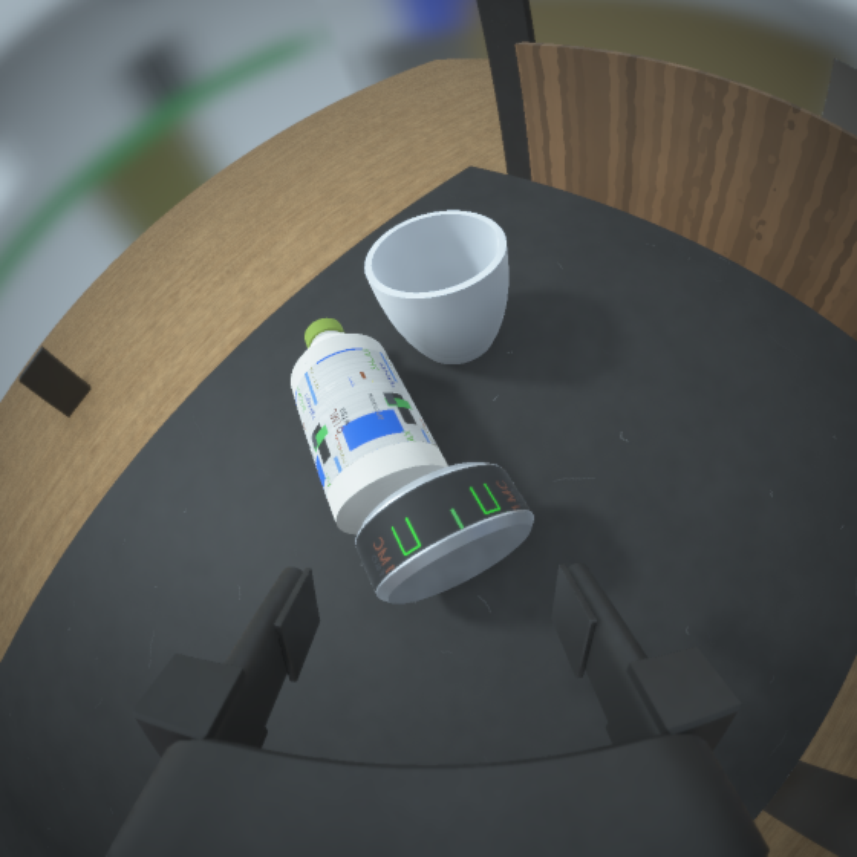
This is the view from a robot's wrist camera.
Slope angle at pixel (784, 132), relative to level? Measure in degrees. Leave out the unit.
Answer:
90
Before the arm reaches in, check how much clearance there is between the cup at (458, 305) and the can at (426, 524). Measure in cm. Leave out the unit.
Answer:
9.2
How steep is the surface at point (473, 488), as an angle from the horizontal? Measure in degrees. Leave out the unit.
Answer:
31
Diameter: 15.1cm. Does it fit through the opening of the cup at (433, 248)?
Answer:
nope
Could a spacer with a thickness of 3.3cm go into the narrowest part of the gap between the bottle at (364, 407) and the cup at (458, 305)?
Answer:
nope
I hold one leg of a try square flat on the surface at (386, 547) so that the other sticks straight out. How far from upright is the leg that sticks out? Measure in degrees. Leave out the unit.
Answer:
31
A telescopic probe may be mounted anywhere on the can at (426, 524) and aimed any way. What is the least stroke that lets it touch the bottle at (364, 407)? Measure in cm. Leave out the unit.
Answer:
1.5
